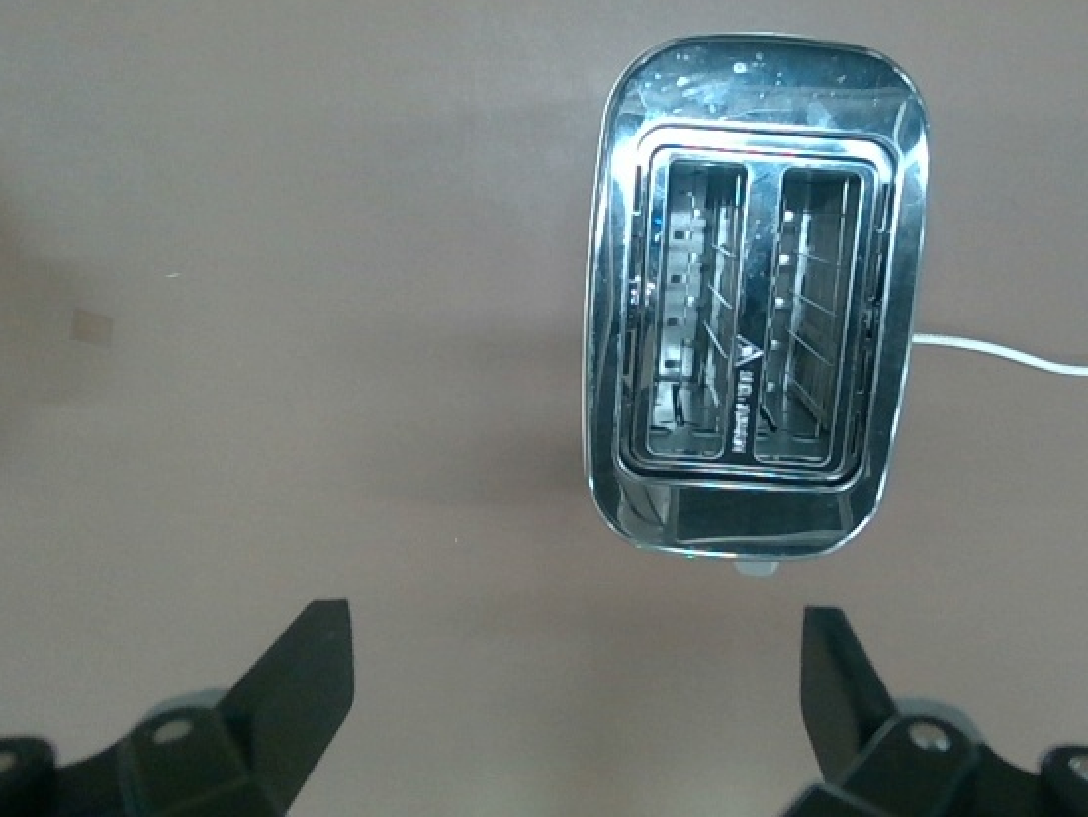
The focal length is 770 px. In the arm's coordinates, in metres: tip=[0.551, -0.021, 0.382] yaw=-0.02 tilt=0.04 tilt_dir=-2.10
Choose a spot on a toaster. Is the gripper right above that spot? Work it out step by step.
Toaster: at (752, 295)
Spot straight below the gripper: (616, 403)
Gap right in the image ≈ 0.064 m
Gap up in the image ≈ 0.051 m
Image right, in the arm's axes = (cos(yaw), sin(yaw)) = (cos(-0.02), sin(-0.02)) = (1.000, -0.020)
Image up, in the arm's axes = (-sin(yaw), cos(yaw)) = (0.020, 1.000)
Move = gap right × image right + gap up × image up = 0.064 × (1.000, -0.020) + 0.051 × (0.020, 1.000) = (0.065, 0.050) m
Target = tip + move = (0.551, -0.021) + (0.065, 0.050) = (0.616, 0.029) m
Length of the move = √(0.065² + 0.050²) = 0.082 m
Lined up (within 0.02 m)? 0.082 ≥ 0.02, so no
